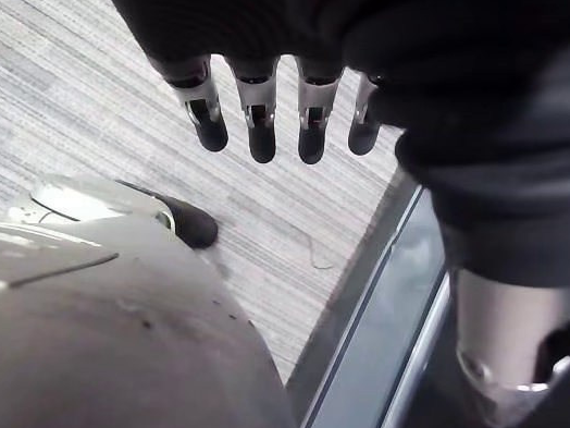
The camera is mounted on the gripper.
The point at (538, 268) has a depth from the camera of 0.06 m.
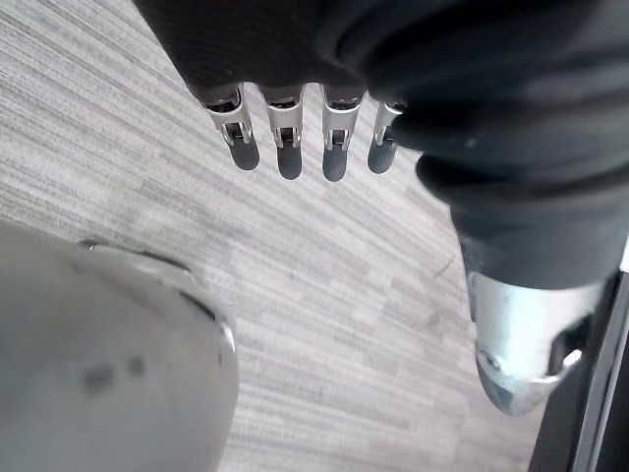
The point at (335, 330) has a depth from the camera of 0.74 m.
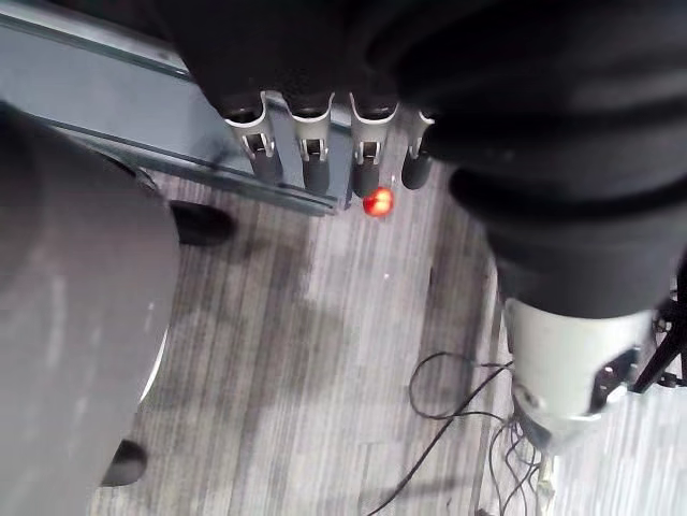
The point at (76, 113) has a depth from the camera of 0.38 m.
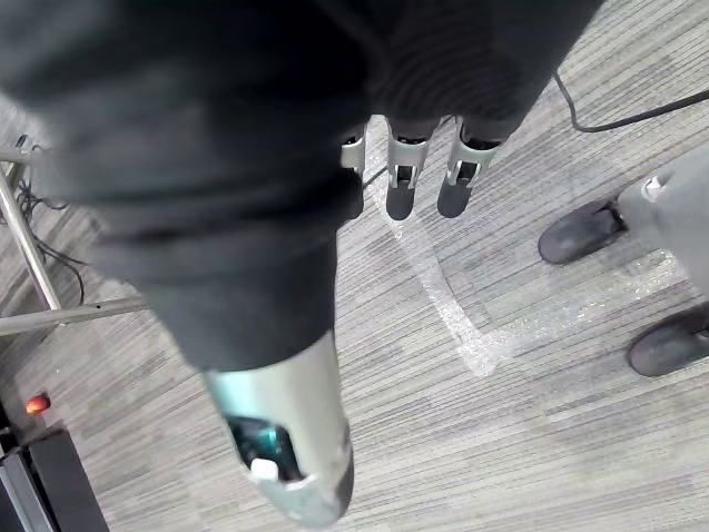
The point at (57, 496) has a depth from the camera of 0.97 m.
